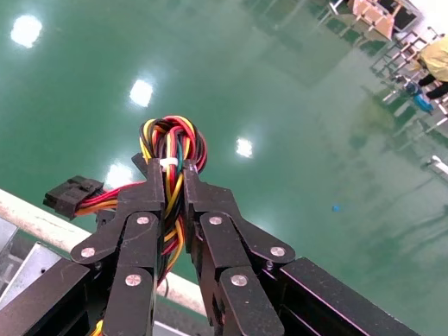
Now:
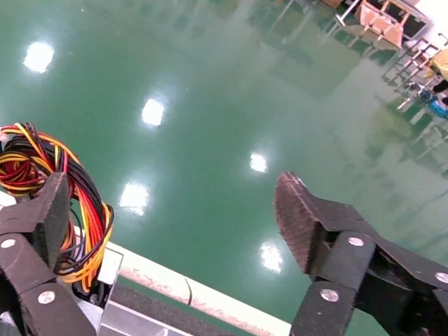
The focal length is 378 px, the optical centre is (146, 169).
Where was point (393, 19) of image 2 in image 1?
[385, 10]
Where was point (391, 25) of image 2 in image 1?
[383, 16]
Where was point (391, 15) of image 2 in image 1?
[383, 5]
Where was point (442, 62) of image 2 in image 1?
[429, 56]
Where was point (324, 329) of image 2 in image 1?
on the gripper
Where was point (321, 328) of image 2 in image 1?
on the gripper
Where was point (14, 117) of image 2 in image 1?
out of view
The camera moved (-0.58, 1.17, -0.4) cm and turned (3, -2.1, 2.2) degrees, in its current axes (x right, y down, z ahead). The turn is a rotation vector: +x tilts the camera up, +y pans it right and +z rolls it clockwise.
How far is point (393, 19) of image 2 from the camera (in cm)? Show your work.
Same point in image 1: (385, 10)
Lens distortion: small
Without the rotation = (385, 10) rotated by (-3, 2.1, -2.2) degrees = (393, 20)
Shift in y = 20 - 19 = 1 px, too small to triangulate
Depth ≈ 528.5 cm
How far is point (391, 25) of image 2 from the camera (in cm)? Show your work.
Same point in image 1: (383, 16)
Lens distortion: small
Without the rotation = (383, 16) rotated by (-3, 2.1, -2.2) degrees = (392, 26)
Shift in x = 392 - 391 = 1 px, too small to triangulate
Depth ≈ 526.5 cm
